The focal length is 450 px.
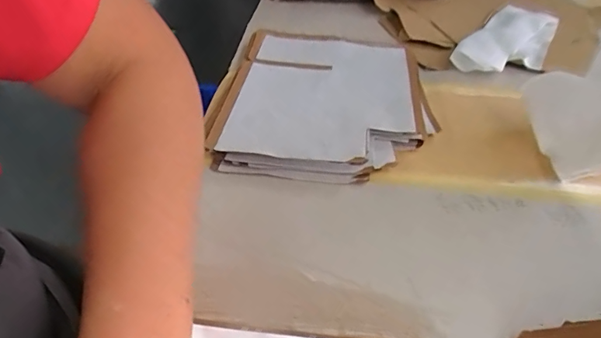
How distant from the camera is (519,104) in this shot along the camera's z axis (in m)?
0.476

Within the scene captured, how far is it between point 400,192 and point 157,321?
0.237 m

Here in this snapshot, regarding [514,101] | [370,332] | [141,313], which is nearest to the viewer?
[141,313]

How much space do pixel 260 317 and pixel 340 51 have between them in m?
0.351

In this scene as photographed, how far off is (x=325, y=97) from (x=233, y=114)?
95mm

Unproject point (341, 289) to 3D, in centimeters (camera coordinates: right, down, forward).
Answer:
(2.8, 8.3, 31.4)

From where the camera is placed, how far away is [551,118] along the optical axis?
42.0 cm

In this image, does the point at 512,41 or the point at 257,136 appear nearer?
the point at 257,136

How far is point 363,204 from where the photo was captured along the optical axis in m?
0.387

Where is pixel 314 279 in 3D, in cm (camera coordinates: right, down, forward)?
(1.0, 7.8, 31.8)

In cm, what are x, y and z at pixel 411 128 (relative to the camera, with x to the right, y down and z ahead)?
(10.4, -3.8, 42.4)

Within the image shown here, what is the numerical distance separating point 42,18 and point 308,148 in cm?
22.2

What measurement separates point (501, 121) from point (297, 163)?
0.753ft

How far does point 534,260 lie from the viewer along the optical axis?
355 mm

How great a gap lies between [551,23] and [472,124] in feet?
0.830

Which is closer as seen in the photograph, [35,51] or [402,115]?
[35,51]

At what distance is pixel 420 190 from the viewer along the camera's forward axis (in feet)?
1.281

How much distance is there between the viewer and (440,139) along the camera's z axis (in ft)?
1.465

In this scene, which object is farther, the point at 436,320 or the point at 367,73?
the point at 367,73

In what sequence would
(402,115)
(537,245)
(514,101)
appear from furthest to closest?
(514,101) > (402,115) > (537,245)

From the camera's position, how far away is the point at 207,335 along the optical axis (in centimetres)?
27.8

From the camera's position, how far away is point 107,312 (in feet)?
0.717

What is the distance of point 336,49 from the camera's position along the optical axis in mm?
542
